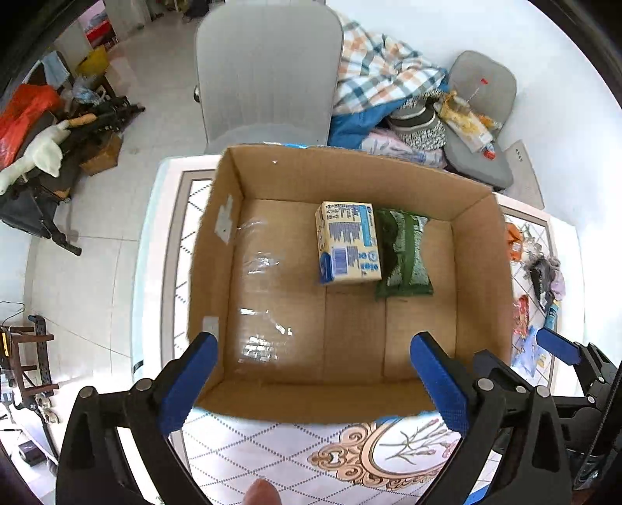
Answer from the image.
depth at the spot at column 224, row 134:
605 mm
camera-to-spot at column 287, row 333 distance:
263 mm
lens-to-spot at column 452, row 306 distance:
289 mm
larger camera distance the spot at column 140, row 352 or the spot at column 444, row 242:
the spot at column 444, row 242
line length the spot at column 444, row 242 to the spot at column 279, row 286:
237 mm
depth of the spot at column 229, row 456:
229 mm
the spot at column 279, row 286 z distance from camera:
273 mm
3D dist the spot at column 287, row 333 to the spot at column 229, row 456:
203 mm
